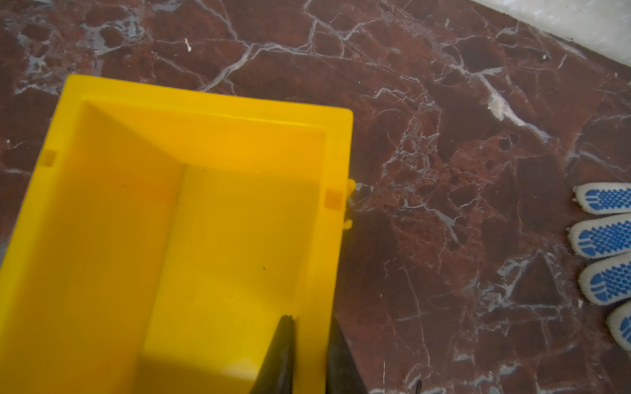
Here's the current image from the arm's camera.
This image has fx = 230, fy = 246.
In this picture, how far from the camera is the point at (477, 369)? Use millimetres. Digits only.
169

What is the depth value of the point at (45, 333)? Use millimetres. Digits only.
83

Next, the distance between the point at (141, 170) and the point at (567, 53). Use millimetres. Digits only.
397

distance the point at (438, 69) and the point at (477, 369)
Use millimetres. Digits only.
235

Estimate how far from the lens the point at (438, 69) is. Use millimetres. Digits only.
216

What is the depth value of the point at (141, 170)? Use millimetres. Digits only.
119

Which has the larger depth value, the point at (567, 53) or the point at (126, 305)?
point at (567, 53)

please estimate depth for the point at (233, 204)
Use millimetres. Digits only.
156

